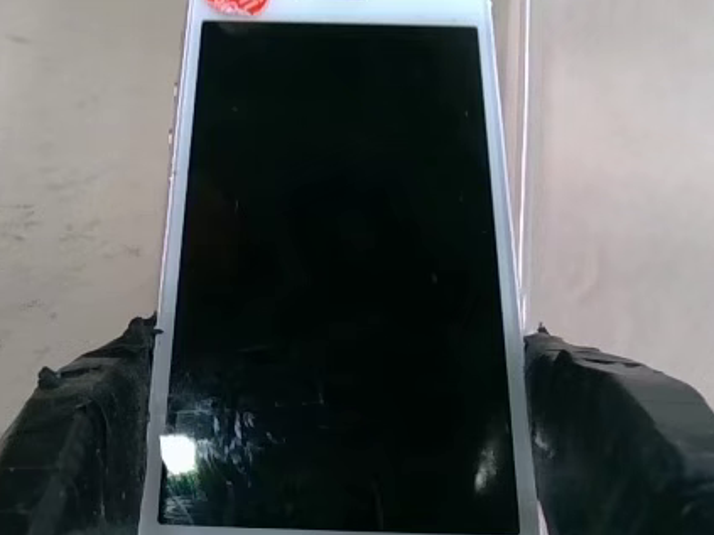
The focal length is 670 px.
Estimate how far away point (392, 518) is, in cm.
9.0
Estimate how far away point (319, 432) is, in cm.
9.4
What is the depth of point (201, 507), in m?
0.091
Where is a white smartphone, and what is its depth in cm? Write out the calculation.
Position in the image: (335, 269)
Edge pixels: (160, 298), (519, 313)
Apparent span = √((519 - 160)² + (313 - 298)²) = 359 px
True span ≈ 5.4 cm
Depth = focal length · true span / apparent span = 670 · 5.4 / 359 = 10.1 cm
